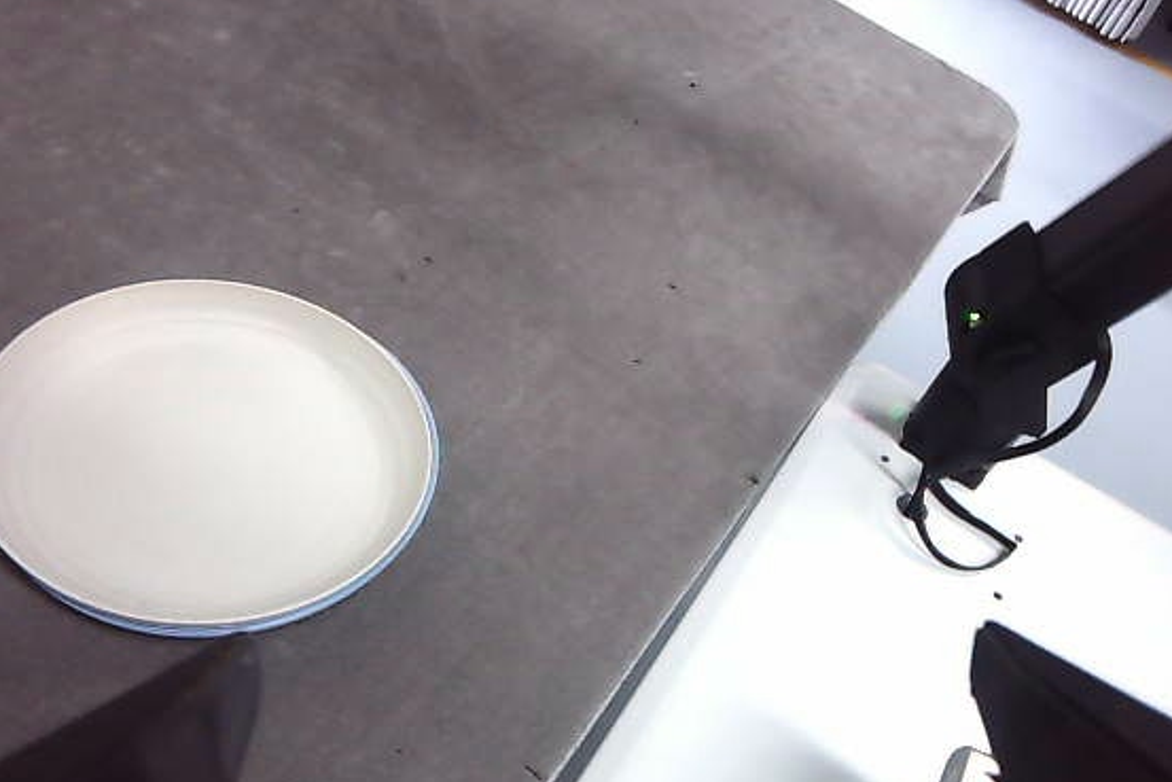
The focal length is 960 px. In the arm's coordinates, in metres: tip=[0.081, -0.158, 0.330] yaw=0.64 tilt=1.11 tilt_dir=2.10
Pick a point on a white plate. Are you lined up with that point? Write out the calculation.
White plate: pixel (202, 458)
Going straight down, the gripper lands: below the picture
Error right in the picture ≈ -0.149 m
Error up in the picture ≈ 0.252 m
Picture right, in the arm's axes = (cos(yaw), sin(yaw)) = (cos(0.64), sin(0.64)) = (0.802, 0.597)
Picture up, in the arm's axes = (-sin(yaw), cos(yaw)) = (-0.597, 0.802)
Move = error right * picture right + error up * picture up = -0.149 * (0.802, 0.597) + 0.252 * (-0.597, 0.802) = (-0.270, 0.113) m
Target = tip + move = (0.081, -0.158) + (-0.270, 0.113) = (-0.189, -0.045) m
Length of the move = sqrt((-0.270)^2 + 0.113^2) = 0.293 m
Lined up (within 0.02 m)? 0.293 >= 0.02, so no
